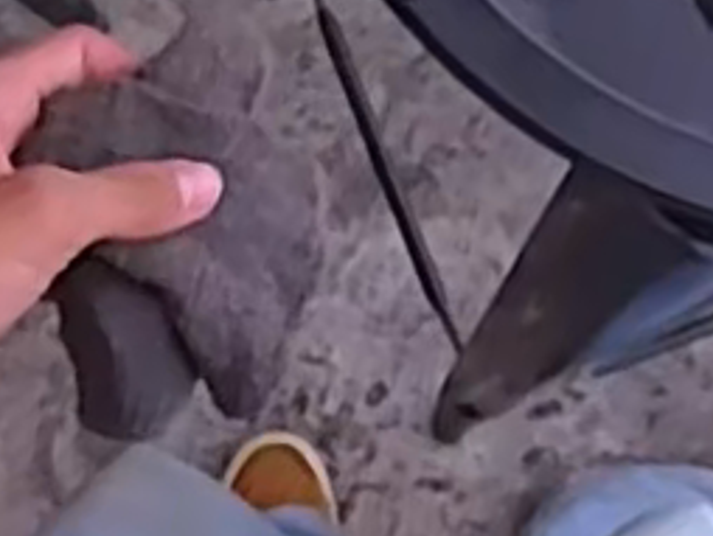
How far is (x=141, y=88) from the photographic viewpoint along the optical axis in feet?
1.467

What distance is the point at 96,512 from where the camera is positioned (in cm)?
79.3

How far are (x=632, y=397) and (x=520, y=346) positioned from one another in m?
0.185

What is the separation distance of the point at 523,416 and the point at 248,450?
0.225 m

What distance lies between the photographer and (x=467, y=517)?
1.368 meters

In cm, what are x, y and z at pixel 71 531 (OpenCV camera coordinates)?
(-13.0, 12.1, 77.0)

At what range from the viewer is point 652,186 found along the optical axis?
0.631 metres

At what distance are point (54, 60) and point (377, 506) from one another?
954 mm

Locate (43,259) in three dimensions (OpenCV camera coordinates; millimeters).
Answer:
(-76, -2, 407)

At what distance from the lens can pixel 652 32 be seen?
62.5 cm

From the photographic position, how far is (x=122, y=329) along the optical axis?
1.495 ft

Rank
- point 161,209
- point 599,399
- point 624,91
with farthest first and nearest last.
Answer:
point 599,399 > point 624,91 > point 161,209

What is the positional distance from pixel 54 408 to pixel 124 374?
916mm

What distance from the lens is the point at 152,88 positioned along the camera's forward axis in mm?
450

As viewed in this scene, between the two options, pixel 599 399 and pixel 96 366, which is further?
pixel 599 399

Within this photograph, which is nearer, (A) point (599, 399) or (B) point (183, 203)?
(B) point (183, 203)

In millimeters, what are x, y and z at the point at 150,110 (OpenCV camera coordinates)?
(-55, -42, 448)

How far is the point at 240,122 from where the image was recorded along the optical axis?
46.3 cm

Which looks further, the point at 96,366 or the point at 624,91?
the point at 624,91

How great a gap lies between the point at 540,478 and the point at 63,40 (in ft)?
3.189

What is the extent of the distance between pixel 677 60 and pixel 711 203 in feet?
0.177

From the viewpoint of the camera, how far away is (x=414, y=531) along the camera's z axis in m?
1.361

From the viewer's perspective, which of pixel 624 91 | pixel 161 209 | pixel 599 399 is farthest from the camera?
pixel 599 399
